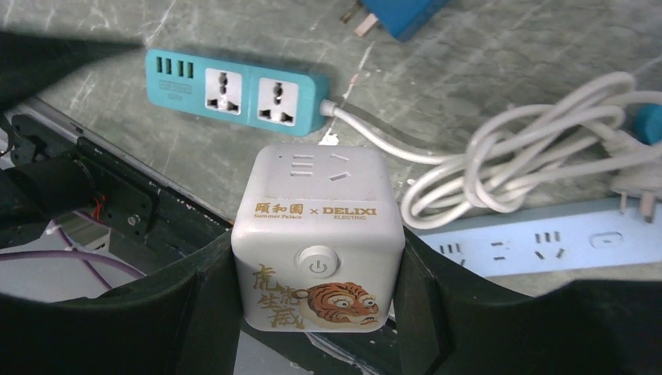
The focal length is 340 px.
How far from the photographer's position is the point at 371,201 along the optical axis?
115 millimetres

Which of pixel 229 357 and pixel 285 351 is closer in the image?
pixel 229 357

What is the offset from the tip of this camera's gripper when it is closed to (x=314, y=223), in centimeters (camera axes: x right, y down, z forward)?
(-0.1, -0.7, -4.4)

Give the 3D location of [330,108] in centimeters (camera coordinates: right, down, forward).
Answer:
(-0.5, -6.3, 27.7)

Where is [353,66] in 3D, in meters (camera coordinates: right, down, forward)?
(0.013, -0.097, 0.276)

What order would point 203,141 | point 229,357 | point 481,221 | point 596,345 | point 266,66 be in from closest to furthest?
point 596,345
point 229,357
point 481,221
point 266,66
point 203,141

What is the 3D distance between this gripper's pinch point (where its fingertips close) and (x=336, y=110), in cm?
15.1

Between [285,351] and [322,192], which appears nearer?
[322,192]

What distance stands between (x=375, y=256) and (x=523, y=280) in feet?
0.81

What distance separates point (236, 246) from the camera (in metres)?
0.10

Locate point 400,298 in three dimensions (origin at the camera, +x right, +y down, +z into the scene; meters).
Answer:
(0.020, 0.036, 0.108)

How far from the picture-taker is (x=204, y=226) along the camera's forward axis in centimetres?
37.3

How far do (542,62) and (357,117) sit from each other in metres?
0.14

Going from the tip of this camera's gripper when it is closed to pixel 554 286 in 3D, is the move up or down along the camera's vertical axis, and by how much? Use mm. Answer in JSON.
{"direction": "down", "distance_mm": 67}

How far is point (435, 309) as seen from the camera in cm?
7.3

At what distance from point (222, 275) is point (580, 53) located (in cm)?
26.8

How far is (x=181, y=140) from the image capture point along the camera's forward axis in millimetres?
346

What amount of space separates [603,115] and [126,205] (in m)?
0.45

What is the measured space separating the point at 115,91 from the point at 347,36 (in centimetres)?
25.3

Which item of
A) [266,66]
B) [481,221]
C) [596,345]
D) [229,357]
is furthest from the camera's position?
[266,66]

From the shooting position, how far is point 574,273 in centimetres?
28.0

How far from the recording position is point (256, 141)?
323 millimetres

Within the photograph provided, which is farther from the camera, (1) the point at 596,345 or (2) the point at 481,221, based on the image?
(2) the point at 481,221

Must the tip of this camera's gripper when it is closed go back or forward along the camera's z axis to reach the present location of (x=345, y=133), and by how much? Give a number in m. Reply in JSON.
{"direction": "forward", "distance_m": 0.147}

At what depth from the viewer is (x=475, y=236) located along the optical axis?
0.873ft

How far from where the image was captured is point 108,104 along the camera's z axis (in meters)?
0.36

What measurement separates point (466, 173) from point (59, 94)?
43.1 centimetres
